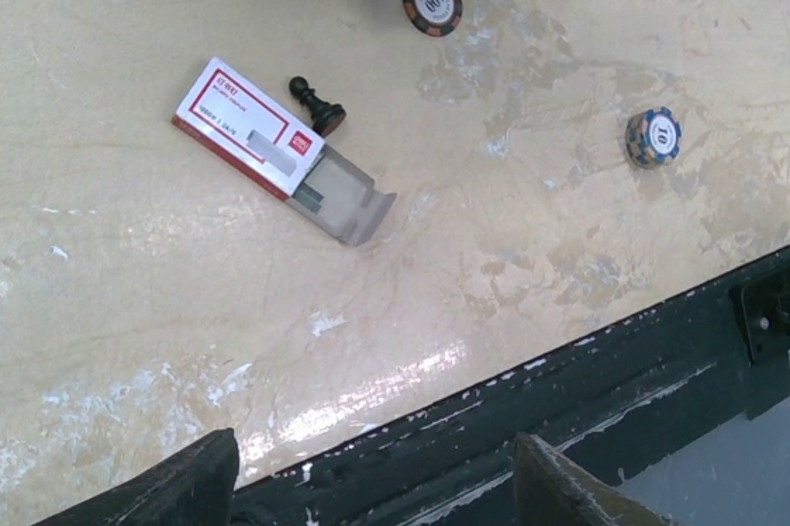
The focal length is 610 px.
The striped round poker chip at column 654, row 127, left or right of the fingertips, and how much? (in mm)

That's 184 mm to the right.

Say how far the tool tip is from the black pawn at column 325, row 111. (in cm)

22.9 cm from the fingertips.

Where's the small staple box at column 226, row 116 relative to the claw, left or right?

Left, judging by the image.

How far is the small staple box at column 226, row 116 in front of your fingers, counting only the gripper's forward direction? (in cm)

Around 20.2 cm forward.

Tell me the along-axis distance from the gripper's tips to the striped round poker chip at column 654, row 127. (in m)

0.318 m more.

